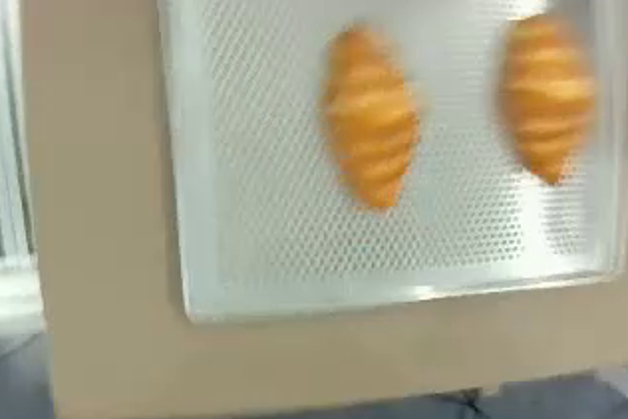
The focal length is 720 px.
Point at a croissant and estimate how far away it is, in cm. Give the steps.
Position in the image: (370, 110)
Edges: (357, 26), (385, 206)
Apparent span = √((385 - 357)² + (206 - 26)²) = 182 px
Physical span ≈ 14.0 cm
Distance from the camera = focal length × physical span / apparent span = 720 × 14.0 / 182 = 55.4 cm
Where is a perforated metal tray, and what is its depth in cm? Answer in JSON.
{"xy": [279, 239], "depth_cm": 57.1}
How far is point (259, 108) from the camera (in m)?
0.544
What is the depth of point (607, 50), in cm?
59.2
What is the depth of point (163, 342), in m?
0.576
